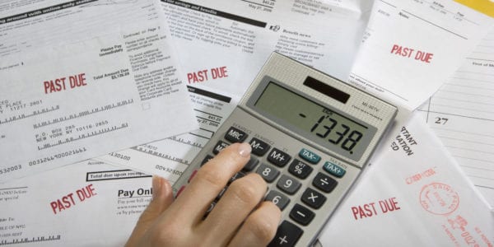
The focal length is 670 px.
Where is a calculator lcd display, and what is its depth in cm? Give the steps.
Position in the image: (314, 121)
Opposite edges: (261, 94), (366, 146)
Size in pixels = sqrt((366 - 261)^2 + (146 - 94)^2) = 117 px
Actual size ≈ 7.0 cm
Distance from the camera = focal length * actual size / size in pixels = 670 * 7.0 / 117 = 40.1 cm
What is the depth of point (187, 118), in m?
0.439
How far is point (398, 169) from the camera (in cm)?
41.3
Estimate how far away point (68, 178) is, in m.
0.427
